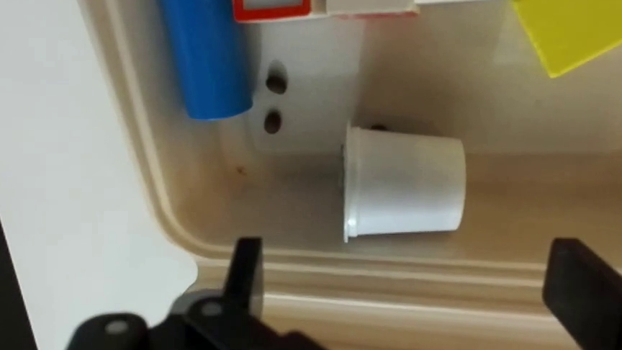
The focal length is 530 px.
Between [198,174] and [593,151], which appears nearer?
[593,151]

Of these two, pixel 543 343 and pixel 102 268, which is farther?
pixel 102 268

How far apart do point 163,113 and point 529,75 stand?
0.497 ft

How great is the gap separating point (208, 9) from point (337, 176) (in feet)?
0.31

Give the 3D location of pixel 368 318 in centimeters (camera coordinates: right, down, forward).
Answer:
(2.7, 6.8, 24.7)

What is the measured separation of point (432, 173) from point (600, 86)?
0.07 m

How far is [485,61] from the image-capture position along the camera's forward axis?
211 mm

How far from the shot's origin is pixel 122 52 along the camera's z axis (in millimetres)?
213

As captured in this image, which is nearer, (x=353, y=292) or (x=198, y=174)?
(x=353, y=292)

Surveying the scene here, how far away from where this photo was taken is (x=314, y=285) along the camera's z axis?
234mm

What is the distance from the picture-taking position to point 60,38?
26.4 centimetres

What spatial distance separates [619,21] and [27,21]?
25.6 centimetres

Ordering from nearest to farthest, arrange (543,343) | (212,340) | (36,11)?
(212,340)
(543,343)
(36,11)

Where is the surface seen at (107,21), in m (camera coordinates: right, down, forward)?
(-0.079, -0.059, 0.207)

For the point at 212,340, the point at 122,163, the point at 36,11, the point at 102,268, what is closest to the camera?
the point at 212,340

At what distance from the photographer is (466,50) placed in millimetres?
212

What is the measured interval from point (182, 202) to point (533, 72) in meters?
0.16

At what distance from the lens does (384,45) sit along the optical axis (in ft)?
0.72

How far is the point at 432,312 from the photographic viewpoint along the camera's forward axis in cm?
23.5

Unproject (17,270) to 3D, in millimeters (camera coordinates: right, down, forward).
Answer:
(-199, 65, 352)

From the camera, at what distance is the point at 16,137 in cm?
30.0

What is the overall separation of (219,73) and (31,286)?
0.23m

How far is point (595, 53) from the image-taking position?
172 mm
